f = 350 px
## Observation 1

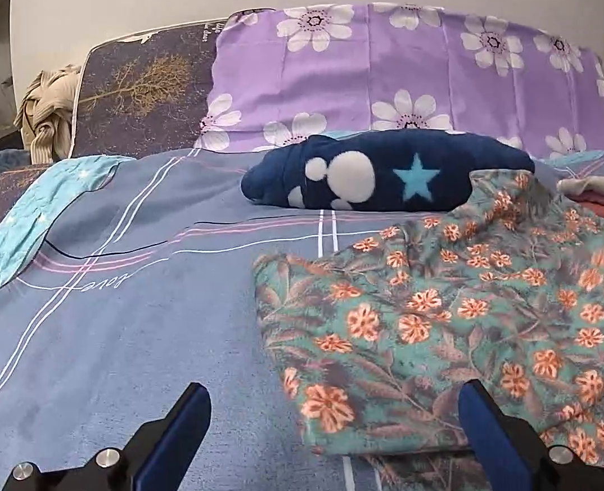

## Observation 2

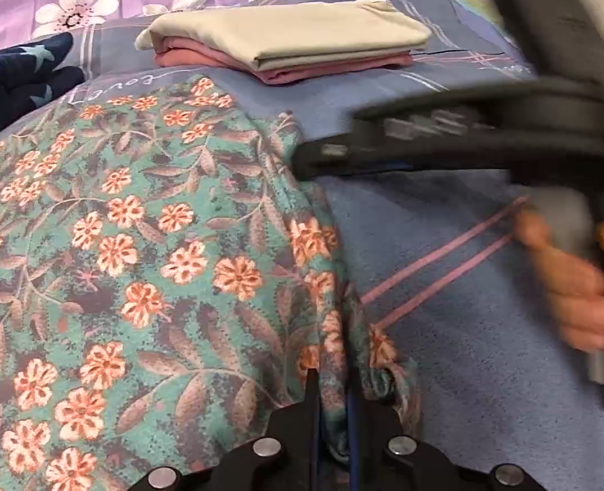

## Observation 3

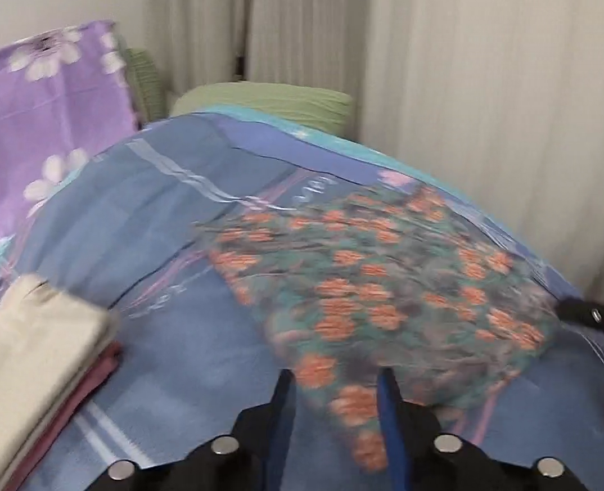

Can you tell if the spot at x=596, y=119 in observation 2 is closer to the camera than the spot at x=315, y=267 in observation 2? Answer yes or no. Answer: yes
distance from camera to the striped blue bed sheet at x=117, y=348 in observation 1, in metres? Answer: 0.216
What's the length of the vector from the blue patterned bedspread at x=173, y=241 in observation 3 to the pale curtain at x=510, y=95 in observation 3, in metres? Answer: 0.702
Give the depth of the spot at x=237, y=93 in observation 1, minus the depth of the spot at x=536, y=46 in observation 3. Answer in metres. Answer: 0.432
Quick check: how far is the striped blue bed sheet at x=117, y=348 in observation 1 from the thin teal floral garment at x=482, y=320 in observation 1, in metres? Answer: 0.246
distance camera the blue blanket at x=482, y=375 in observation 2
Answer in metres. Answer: 0.128
